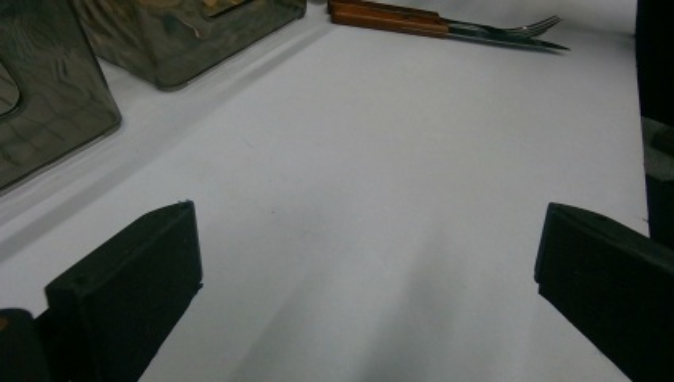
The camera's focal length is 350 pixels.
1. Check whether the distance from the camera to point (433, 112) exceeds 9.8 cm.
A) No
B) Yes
B
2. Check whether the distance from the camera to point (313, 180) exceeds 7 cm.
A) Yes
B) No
A
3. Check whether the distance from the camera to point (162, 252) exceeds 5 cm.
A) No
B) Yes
B
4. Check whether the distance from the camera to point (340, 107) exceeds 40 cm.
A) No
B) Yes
A
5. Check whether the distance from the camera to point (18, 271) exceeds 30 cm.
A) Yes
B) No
B
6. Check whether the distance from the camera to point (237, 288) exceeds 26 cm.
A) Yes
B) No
B
